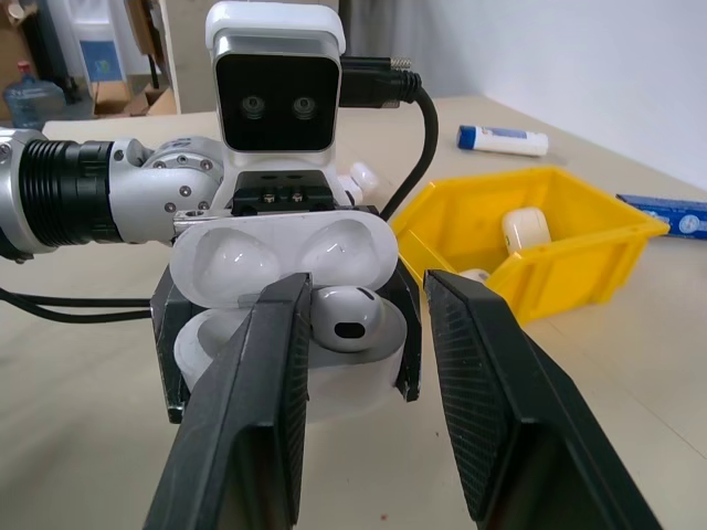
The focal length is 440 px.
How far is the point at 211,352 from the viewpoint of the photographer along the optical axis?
3.94 inches

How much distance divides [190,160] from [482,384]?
200mm

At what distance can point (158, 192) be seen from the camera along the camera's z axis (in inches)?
8.60

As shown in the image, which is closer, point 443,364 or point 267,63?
point 443,364

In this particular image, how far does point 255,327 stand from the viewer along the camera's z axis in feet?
0.233

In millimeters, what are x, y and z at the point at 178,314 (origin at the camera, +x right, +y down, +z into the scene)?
(-46, 13, 115)

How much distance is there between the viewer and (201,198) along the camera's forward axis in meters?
0.221

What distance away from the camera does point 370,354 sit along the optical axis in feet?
0.351

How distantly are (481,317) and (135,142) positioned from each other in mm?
223

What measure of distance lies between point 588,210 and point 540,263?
14.2 centimetres

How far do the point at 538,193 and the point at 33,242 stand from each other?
1.383ft

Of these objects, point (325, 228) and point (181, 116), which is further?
point (181, 116)

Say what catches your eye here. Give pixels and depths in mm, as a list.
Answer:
- white case (351, 377): 107 mm
- earbud (343, 311): 103 mm

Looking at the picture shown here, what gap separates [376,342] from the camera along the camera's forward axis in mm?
107

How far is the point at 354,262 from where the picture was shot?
4.30 inches

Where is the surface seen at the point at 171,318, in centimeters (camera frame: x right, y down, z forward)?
(-4.7, 1.5, 11.4)

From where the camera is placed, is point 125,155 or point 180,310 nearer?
point 180,310

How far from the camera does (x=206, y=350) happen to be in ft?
0.328
